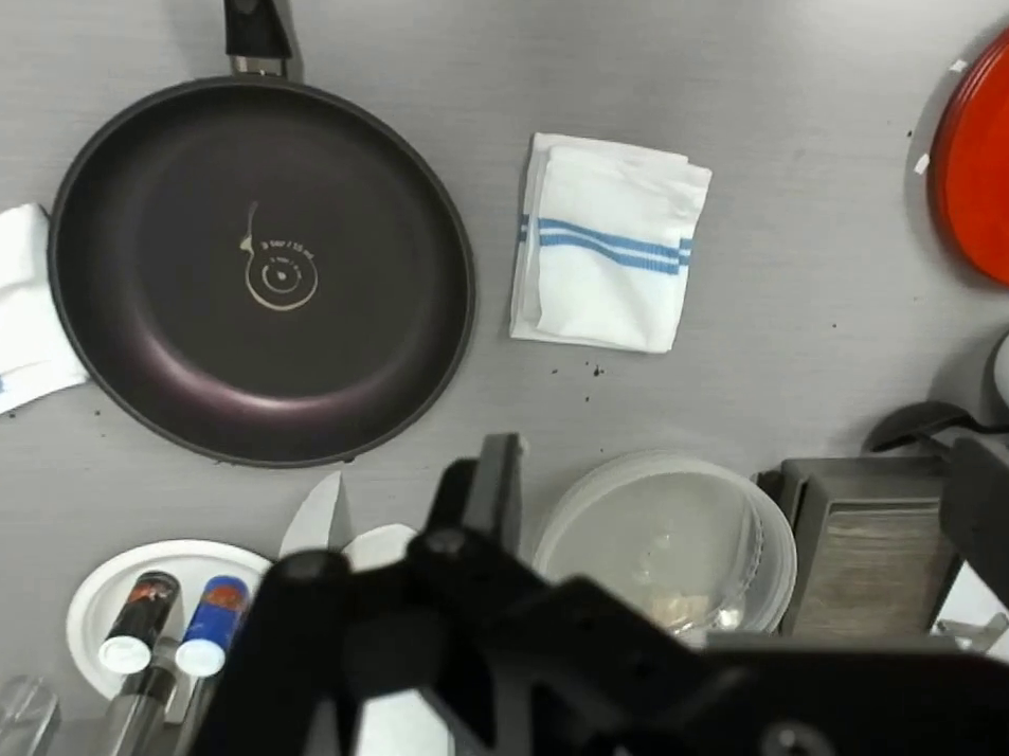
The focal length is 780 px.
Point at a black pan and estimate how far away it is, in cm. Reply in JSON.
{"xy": [266, 259], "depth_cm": 64.1}
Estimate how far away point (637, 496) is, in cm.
75.4
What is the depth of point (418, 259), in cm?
66.1
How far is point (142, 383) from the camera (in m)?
0.64
